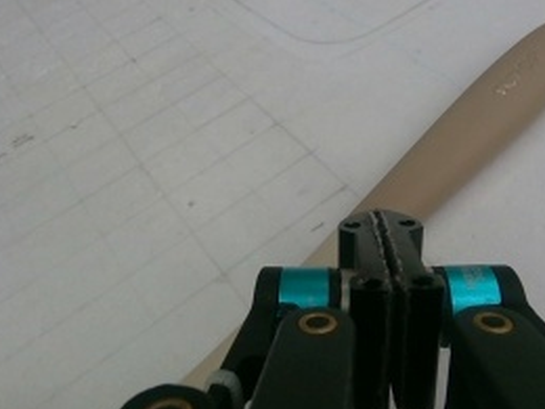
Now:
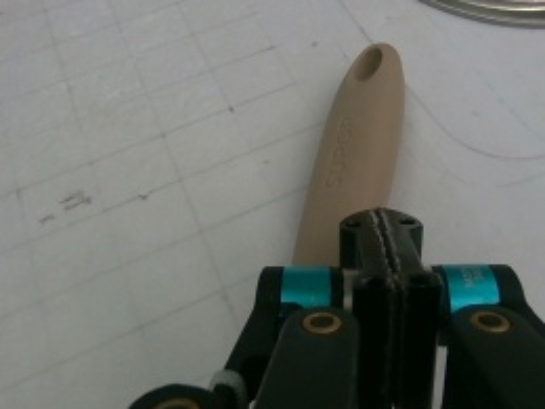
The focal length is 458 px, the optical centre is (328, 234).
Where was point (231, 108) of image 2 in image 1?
[133, 59]
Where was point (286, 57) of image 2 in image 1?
[171, 21]
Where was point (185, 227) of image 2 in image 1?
[107, 135]
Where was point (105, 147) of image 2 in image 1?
[40, 104]
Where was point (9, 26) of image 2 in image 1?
out of view
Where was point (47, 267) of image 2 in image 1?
[5, 183]
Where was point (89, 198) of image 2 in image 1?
[32, 136]
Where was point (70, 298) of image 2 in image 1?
[25, 197]
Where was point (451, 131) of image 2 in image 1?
[298, 35]
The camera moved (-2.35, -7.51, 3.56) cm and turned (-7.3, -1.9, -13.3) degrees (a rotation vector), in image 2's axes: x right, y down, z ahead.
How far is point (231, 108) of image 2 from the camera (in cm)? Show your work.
In image 1: (133, 59)
Lens distortion: small
Corrected for the turn = (133, 59) rotated by (7.3, 1.9, 13.3) degrees = (193, -50)
Parallax in y = -50 − 108 = -158 px
Pixels from centre = -50 − 234 = -284 px
Depth = (focal length × move down − pixels from centre × move ahead) ÷ parallax = (458 × (-7.51) − (-284) × 3.56) ÷ (-158) = (-3439.58 − (-1011.04)) ÷ (-158) = -2428.54 ÷ (-158) = 15.4 cm
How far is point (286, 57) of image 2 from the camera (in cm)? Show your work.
In image 1: (171, 21)
Lens distortion: small
Corrected for the turn = (171, 21) rotated by (7.3, 1.9, 13.3) degrees = (240, -84)
Parallax in y = -84 − 57 = -141 px
Pixels from centre = -84 − 234 = -318 px
Depth = (focal length × move down − pixels from centre × move ahead) ÷ parallax = (458 × (-7.51) − (-318) × 3.56) ÷ (-141) = (-3439.58 − (-1132.08)) ÷ (-141) = -2307.5 ÷ (-141) = 16.4 cm
